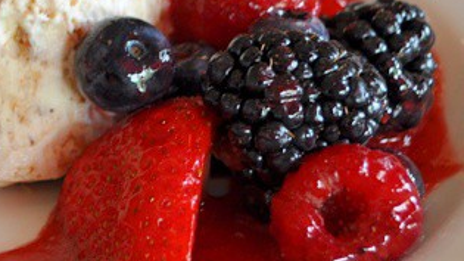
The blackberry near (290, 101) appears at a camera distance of 0.32m.
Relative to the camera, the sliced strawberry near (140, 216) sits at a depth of 0.31m.
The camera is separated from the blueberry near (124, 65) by 0.33m.
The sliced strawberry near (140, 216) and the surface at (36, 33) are 0.04m apart.
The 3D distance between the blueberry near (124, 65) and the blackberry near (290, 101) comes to 0.03m.
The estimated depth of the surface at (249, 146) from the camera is 0.32m.
